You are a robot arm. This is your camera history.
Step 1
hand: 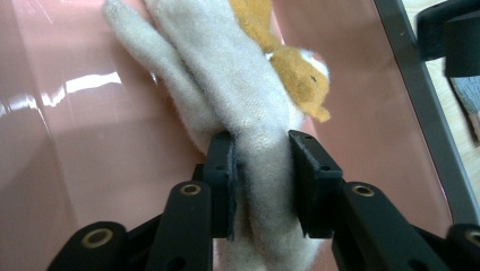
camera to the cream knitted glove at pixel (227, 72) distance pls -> about 3.9 in
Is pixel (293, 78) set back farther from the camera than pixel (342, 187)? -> yes
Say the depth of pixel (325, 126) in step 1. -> about 7.7 in
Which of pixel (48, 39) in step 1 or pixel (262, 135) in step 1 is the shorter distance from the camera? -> pixel (262, 135) in step 1
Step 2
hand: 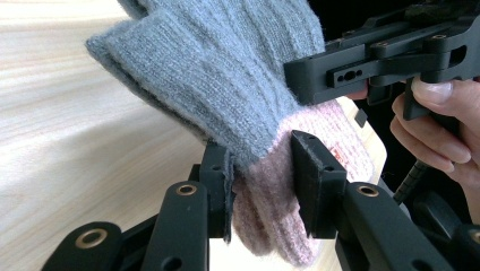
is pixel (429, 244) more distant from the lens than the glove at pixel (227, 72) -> no
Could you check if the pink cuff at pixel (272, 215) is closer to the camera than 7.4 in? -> yes
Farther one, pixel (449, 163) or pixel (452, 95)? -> pixel (449, 163)
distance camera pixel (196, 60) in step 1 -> about 4.0 in
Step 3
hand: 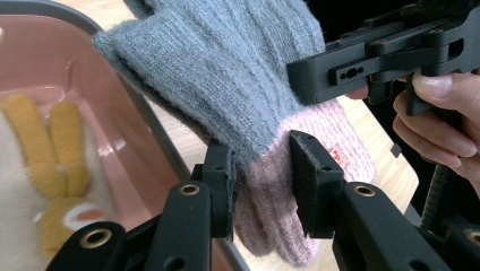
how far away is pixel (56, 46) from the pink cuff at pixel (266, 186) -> about 8.3 in
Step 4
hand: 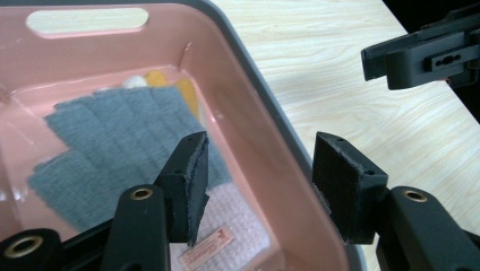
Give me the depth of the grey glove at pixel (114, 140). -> about 6.3 in
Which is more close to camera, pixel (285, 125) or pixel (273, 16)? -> pixel (285, 125)
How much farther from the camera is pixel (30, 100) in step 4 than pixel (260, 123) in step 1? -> 4.5 in
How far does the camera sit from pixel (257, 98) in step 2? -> about 3.6 in
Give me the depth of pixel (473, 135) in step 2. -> about 5.8 in
